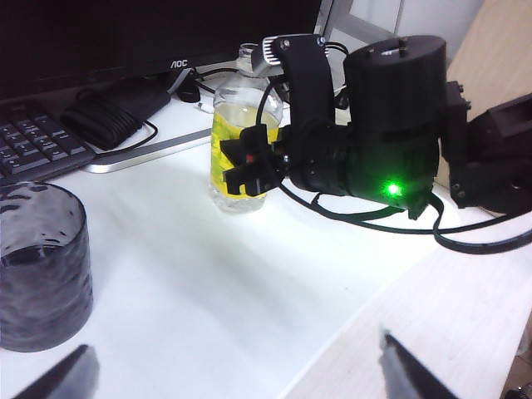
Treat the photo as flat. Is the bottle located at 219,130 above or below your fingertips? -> above
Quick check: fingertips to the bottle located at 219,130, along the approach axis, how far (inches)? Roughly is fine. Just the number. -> 11
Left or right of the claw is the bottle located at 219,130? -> left
